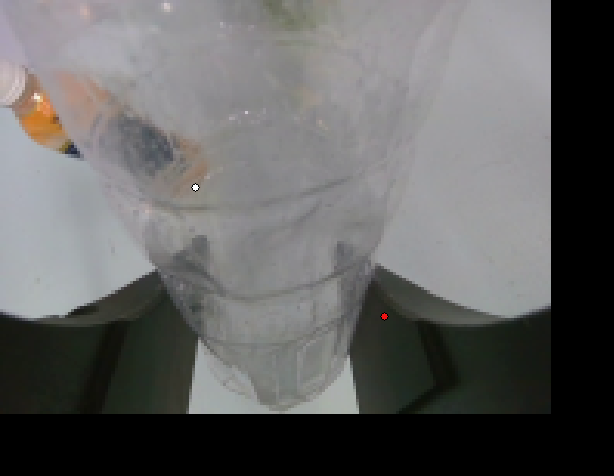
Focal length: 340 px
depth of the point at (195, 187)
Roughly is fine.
roughly 30 centimetres
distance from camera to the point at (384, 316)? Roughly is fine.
roughly 9 centimetres
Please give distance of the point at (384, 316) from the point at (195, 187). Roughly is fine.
roughly 24 centimetres
